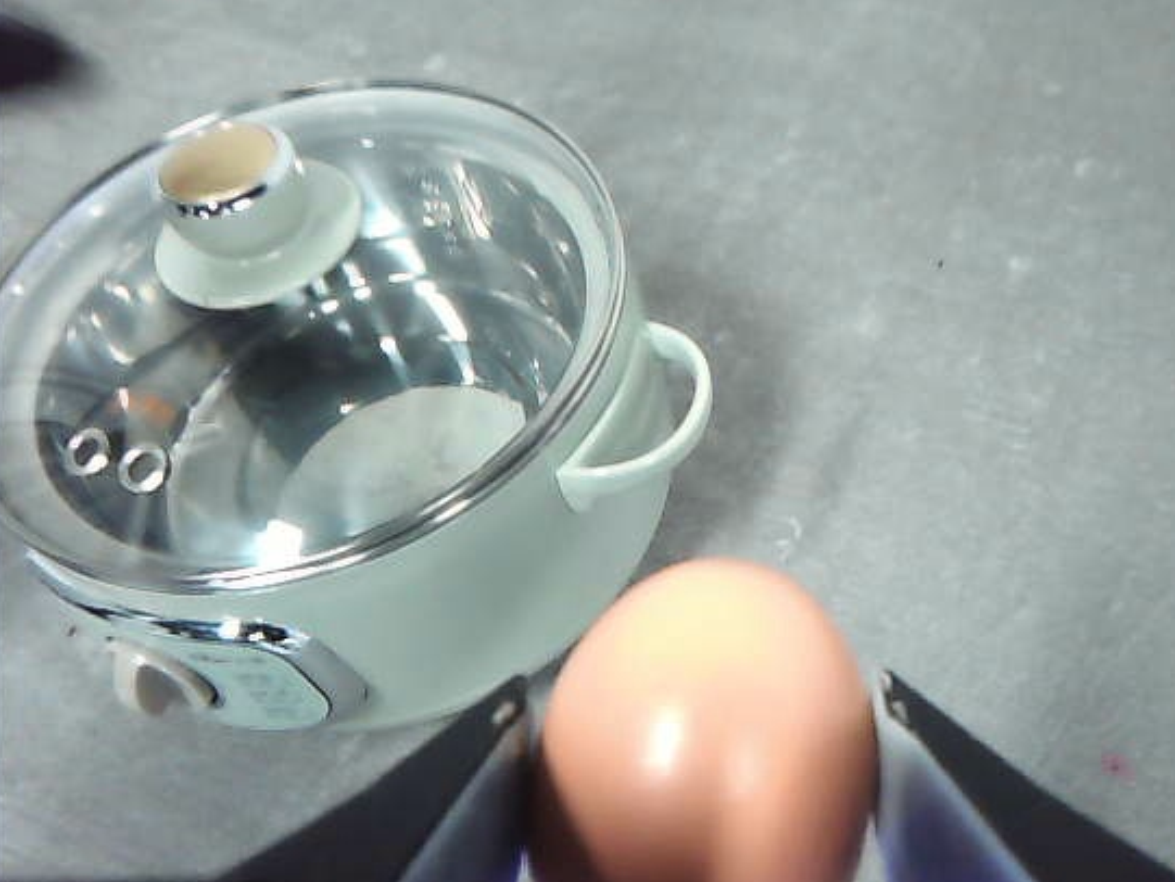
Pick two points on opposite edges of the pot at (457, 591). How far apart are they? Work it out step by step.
Real span ≈ 22.5 cm
Edge pixels: (42, 582), (624, 243)
Span in the image = √((624 − 42)² + (582 − 243)²) = 674 px
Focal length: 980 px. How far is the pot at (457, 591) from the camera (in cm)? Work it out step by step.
Depth = focal length × real span / span in the image = 980 × 22.5 / 674 = 32.7 cm
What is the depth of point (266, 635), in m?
0.311
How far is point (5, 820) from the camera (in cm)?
40.0
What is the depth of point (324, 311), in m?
0.435
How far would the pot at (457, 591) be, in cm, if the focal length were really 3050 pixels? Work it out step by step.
Depth = focal length × real span / span in the image = 3050 × 22.5 / 674 = 101.8 cm
